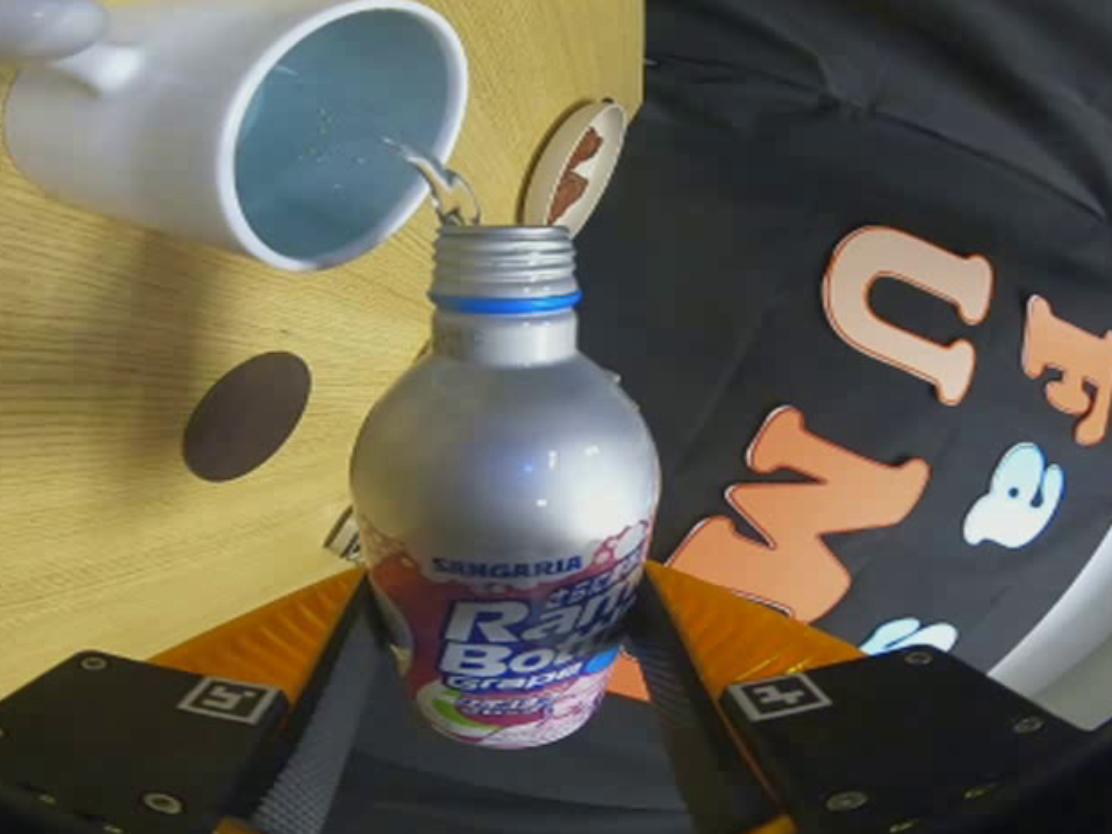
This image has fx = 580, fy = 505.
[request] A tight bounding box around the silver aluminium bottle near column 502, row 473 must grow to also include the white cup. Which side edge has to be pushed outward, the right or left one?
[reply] Left.
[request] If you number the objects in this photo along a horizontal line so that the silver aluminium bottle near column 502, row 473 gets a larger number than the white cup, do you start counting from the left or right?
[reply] Left.
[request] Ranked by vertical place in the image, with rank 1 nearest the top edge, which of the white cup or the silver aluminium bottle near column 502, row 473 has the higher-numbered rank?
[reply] The silver aluminium bottle.
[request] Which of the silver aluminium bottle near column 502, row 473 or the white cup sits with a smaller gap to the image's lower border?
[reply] The silver aluminium bottle.
